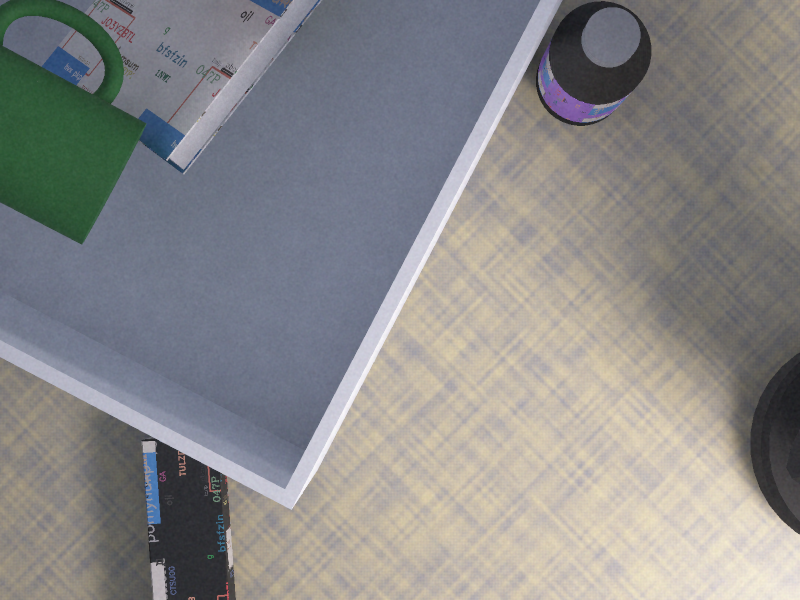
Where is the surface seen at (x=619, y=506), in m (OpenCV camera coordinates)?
(0.137, 0.129, 0.914)

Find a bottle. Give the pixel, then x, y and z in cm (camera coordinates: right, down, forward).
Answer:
(593, 63), at (10.6, -12.9, 80.0)

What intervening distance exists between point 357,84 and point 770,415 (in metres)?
0.325

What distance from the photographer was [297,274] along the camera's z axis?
0.916 metres

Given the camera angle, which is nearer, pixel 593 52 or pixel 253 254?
pixel 593 52

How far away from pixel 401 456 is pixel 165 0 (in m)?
0.311

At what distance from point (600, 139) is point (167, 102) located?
0.287 m

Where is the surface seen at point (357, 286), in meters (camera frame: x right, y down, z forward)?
(-0.027, -0.008, 0.915)

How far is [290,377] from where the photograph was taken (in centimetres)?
91.4

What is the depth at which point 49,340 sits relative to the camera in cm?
79.5

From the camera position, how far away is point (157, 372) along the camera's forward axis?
0.914 meters

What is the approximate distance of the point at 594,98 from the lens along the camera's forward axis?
824 mm

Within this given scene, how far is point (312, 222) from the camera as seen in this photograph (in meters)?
0.917

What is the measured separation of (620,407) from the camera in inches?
36.06

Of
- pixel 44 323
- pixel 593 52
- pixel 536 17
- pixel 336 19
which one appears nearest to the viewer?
pixel 536 17

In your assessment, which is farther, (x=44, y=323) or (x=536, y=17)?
(x=44, y=323)

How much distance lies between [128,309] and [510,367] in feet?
0.792

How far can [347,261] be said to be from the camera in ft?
3.005
